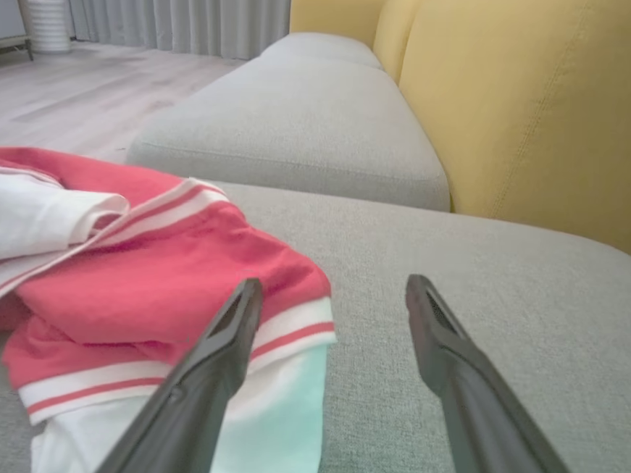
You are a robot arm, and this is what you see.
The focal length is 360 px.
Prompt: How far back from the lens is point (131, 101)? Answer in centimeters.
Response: 193.5 centimeters

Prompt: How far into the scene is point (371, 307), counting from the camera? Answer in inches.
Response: 9.3 inches

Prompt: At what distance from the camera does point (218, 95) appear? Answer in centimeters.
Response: 75.6 centimeters

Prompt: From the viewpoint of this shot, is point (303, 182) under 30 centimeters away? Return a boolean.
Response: false

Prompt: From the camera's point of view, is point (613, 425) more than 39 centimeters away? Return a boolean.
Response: false

